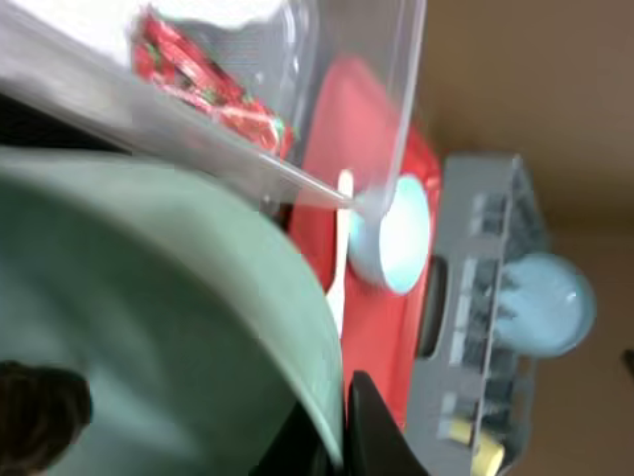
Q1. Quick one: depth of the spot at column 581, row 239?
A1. Along the camera's viewing axis, the spot at column 581, row 239 is 41.1 in out.

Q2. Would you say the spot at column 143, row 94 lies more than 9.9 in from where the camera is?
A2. Nope

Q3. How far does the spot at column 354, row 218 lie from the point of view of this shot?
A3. Along the camera's viewing axis, the spot at column 354, row 218 is 16.2 in out.

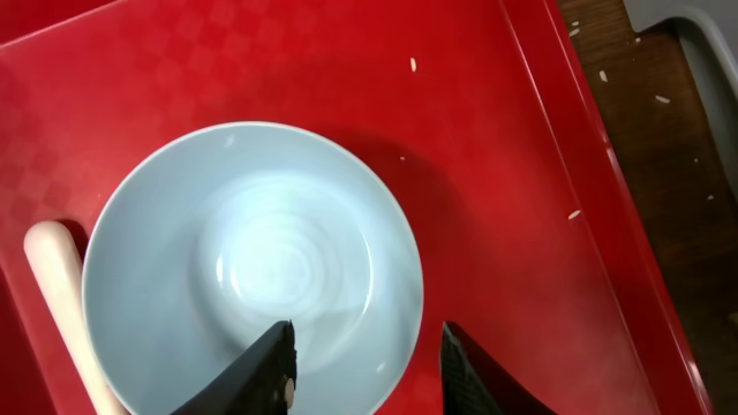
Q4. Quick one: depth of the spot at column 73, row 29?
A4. Along the camera's viewing axis, the spot at column 73, row 29 is 6.9 in out.

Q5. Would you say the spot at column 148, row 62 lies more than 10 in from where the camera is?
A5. Nope

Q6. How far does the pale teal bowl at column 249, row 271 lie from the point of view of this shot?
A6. Along the camera's viewing axis, the pale teal bowl at column 249, row 271 is 6.6 in out.

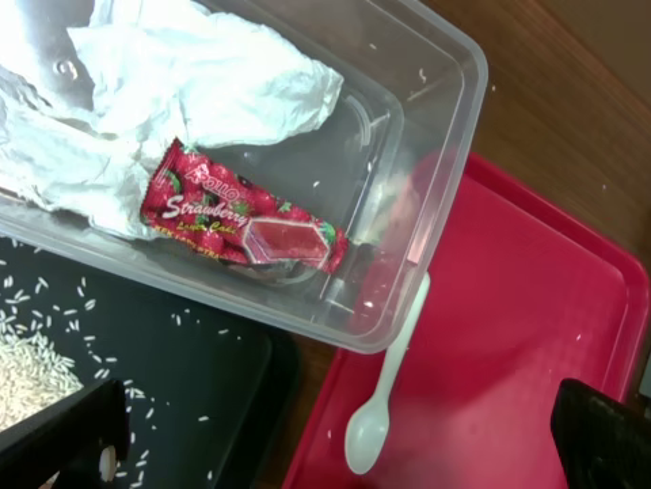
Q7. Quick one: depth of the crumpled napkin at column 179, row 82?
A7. Along the camera's viewing axis, the crumpled napkin at column 179, row 82 is 10.6 in out.

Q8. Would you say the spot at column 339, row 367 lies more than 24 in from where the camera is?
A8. Nope

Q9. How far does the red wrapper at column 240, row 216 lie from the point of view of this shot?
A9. Along the camera's viewing axis, the red wrapper at column 240, row 216 is 11.4 in out.

